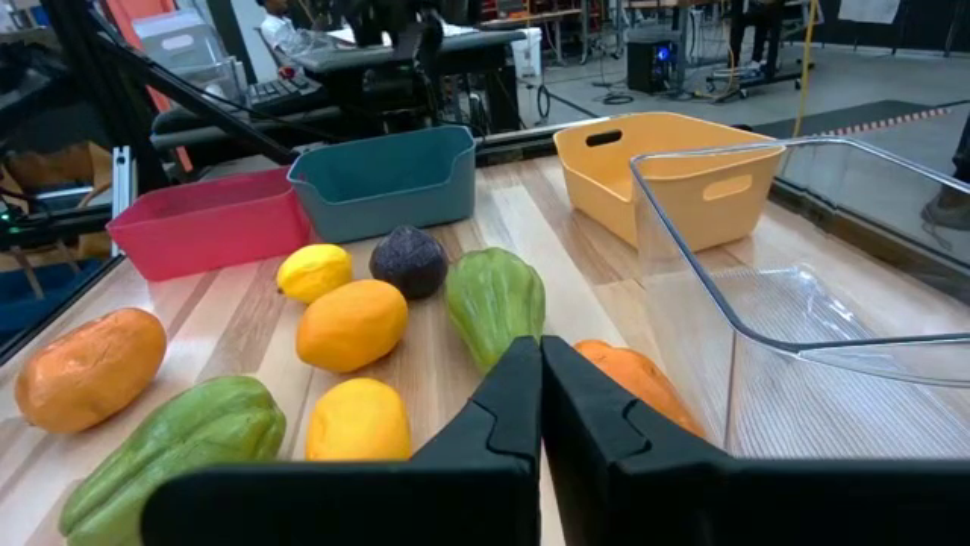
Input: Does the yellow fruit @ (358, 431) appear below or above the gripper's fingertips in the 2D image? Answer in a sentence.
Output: In the 2D image, the yellow fruit @ (358, 431) is below the gripper's fingertips.
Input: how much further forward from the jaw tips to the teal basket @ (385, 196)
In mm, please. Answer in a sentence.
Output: Projected onto the approach axis, the distance from the fingertips to the teal basket @ (385, 196) comes to 420 mm.
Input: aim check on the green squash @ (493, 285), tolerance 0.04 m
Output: no
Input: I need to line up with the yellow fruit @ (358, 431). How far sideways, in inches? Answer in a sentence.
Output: In the left-right direction, the yellow fruit @ (358, 431) is displaced from the claw by 2.9 in to the left.
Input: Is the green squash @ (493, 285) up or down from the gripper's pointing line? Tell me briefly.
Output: Go down.
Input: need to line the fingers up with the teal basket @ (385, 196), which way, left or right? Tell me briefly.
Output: Measured against the claw, the teal basket @ (385, 196) lies left.
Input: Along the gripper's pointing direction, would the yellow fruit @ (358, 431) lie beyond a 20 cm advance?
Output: no
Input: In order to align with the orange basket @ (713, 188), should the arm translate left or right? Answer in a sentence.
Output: For alignment with the orange basket @ (713, 188), the direction of travel is right.
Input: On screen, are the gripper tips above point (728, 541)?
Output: Yes.
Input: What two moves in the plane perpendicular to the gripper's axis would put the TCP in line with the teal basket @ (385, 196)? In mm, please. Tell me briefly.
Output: You'd move 122 mm to the left and 45 mm down.
